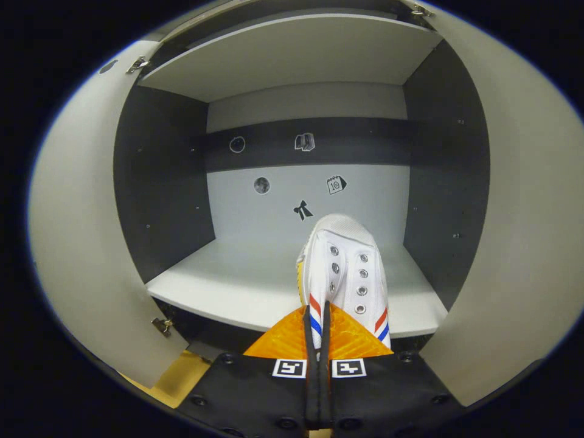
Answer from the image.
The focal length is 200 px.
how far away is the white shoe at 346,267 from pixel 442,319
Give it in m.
0.177
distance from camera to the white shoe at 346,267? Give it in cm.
15.6
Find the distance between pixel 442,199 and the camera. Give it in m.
0.225
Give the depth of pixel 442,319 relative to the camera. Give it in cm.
16.2
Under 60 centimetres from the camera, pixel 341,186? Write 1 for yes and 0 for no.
1
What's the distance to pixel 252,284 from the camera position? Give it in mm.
305
